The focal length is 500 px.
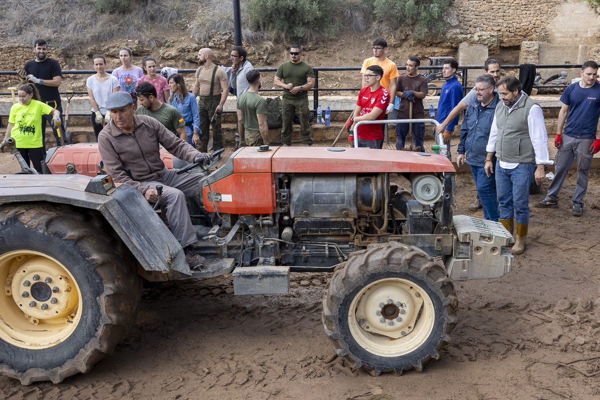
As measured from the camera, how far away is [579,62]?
779 inches

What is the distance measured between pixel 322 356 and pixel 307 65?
20.9ft

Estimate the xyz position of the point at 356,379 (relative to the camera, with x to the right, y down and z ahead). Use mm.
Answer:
(391, 1235, 3465)

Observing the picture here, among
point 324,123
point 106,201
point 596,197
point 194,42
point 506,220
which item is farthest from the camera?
point 194,42

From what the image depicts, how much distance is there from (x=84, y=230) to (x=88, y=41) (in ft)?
62.9

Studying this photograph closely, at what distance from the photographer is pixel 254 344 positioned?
3.97 m

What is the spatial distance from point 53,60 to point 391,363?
7986 millimetres

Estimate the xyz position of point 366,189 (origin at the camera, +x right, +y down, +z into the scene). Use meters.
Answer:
(0.52, -0.08, 3.95)

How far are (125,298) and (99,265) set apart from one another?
300 millimetres

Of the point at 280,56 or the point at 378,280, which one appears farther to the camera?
the point at 280,56

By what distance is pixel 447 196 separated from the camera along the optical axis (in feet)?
12.9

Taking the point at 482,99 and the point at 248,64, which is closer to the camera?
the point at 482,99

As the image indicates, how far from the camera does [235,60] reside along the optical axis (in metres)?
8.80

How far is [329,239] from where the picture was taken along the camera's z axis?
13.7 feet

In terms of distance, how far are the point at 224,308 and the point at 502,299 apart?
262 centimetres

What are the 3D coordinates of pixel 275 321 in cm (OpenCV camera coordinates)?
(-21, 105, 437)

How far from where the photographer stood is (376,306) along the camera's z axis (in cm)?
358

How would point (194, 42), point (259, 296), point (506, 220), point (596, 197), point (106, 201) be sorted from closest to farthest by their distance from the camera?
point (106, 201) < point (259, 296) < point (506, 220) < point (596, 197) < point (194, 42)

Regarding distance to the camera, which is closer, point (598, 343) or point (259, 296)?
point (598, 343)

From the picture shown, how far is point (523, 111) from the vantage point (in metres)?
5.39

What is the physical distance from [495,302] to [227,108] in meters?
7.74

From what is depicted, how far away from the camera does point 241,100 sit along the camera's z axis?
781 centimetres

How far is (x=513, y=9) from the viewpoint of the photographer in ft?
67.5
